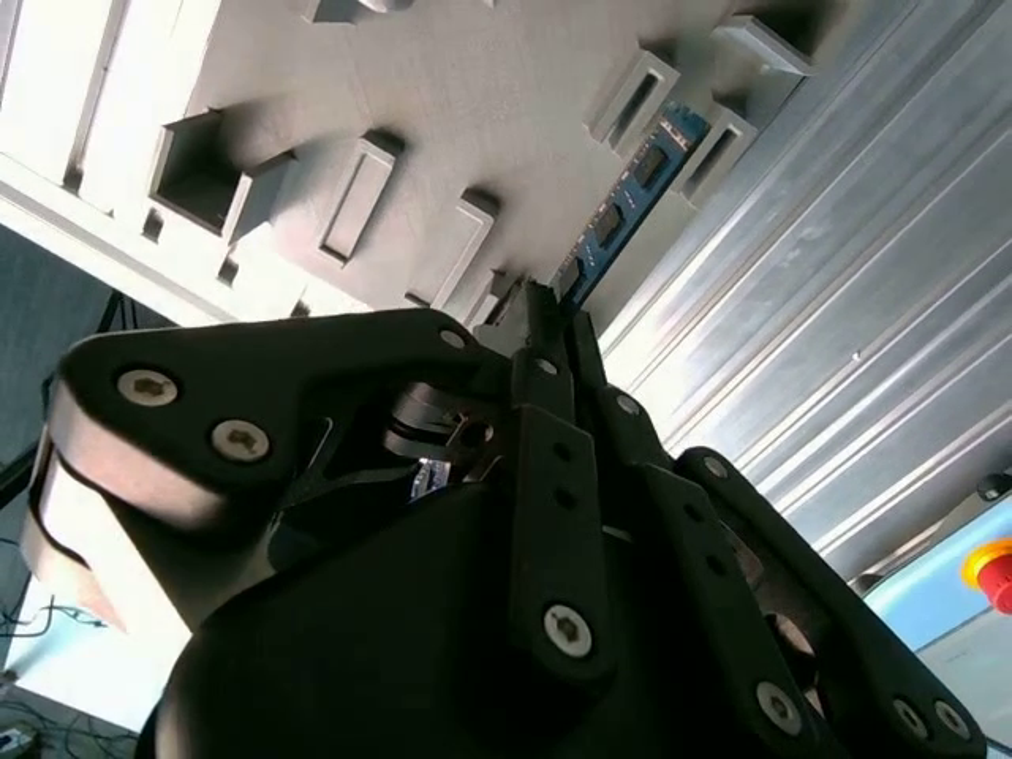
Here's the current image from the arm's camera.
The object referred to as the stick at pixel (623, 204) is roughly 5.2 centimeters long.
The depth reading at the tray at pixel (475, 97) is 25.1 centimeters.
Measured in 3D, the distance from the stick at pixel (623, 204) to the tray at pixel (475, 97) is 13.1 centimeters.
